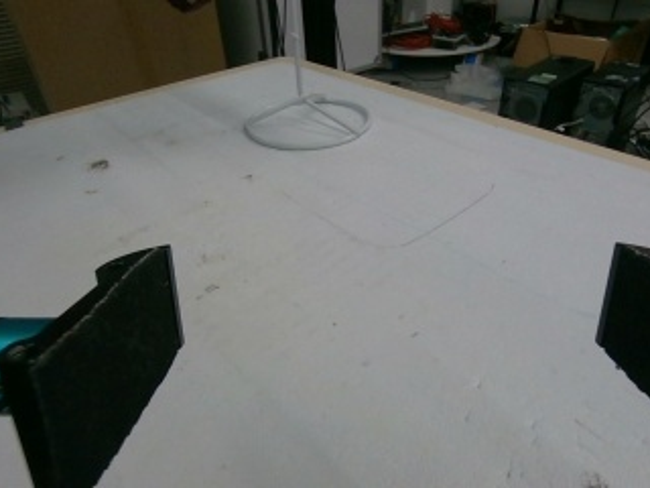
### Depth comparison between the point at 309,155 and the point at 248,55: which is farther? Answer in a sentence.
Given the point at 309,155 and the point at 248,55, the farther one from the lens is the point at 248,55.

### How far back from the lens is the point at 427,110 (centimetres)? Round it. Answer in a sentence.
Along the camera's viewing axis, the point at 427,110 is 50 centimeters out.

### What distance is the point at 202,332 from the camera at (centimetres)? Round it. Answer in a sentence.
Relative to the camera, the point at 202,332 sits at a depth of 25 centimeters.

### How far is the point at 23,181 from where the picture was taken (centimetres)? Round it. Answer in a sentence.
The distance between the lens and the point at 23,181 is 41 centimeters.

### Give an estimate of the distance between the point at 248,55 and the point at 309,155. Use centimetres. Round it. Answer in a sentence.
The segment joining the point at 248,55 and the point at 309,155 has a length of 194 centimeters.

